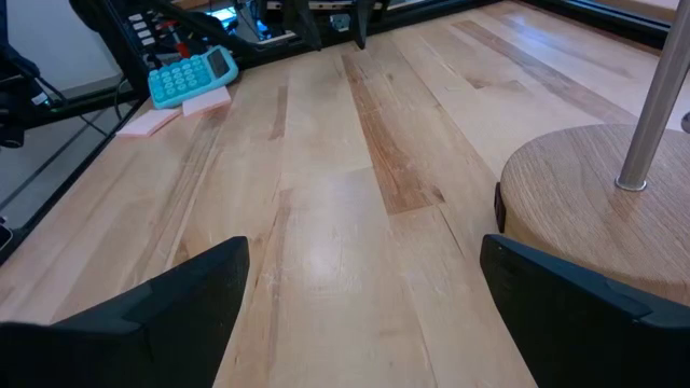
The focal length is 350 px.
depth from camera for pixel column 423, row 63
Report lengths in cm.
About 51.6cm from the camera.
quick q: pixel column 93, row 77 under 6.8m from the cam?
Yes.
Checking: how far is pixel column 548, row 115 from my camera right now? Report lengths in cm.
Looks like 34.0cm.
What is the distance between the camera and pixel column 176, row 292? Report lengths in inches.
Close to 2.7in.
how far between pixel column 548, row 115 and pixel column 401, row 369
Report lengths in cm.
Roughly 28.4cm.
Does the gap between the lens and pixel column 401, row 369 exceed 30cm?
No.
